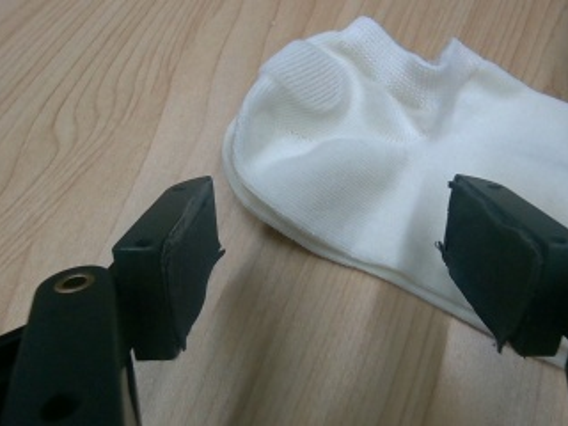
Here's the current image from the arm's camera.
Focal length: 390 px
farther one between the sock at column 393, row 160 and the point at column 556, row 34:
The point at column 556, row 34.
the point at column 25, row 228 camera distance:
12.7 centimetres.
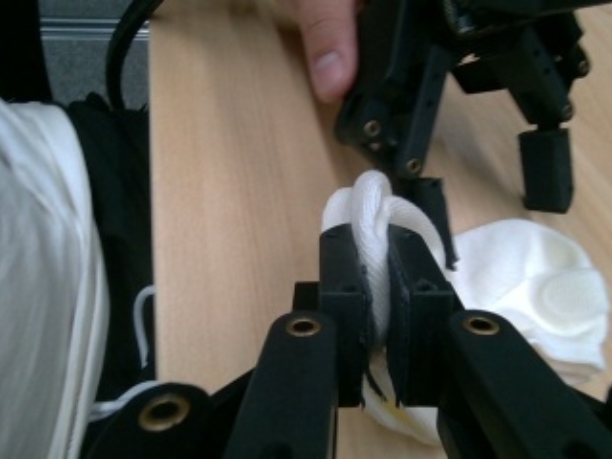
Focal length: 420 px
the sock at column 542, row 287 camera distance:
15.5 centimetres.
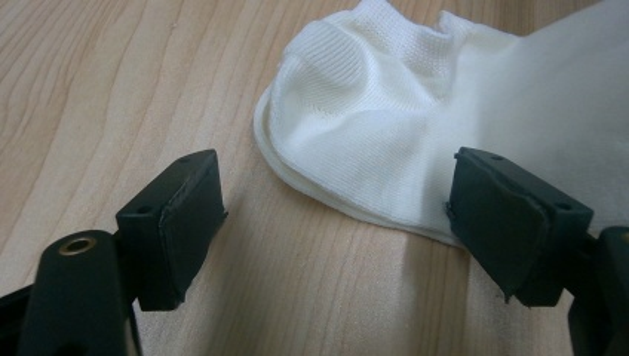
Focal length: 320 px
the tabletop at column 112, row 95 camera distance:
12.1 centimetres.
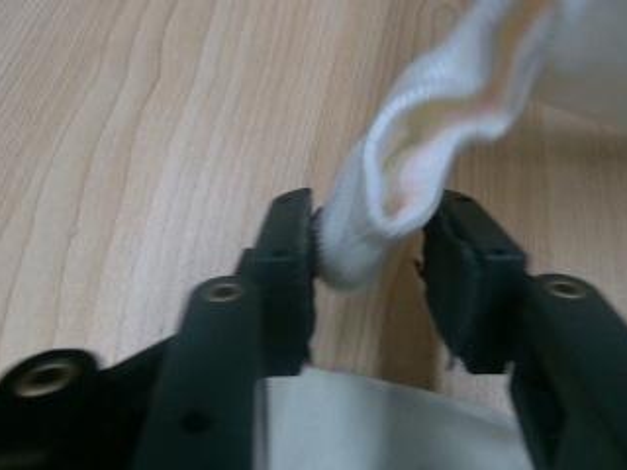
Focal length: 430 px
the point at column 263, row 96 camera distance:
16.2 centimetres.
